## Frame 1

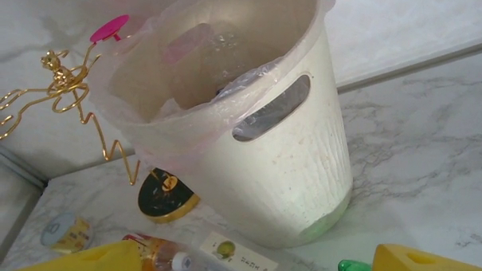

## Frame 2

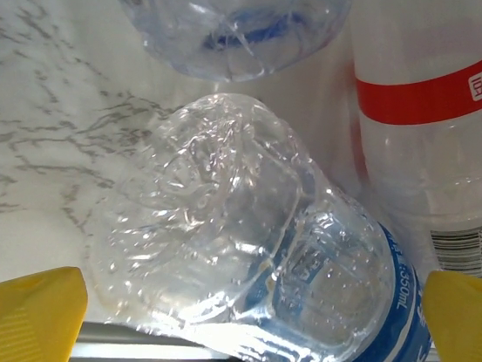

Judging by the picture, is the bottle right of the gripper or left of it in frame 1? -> left
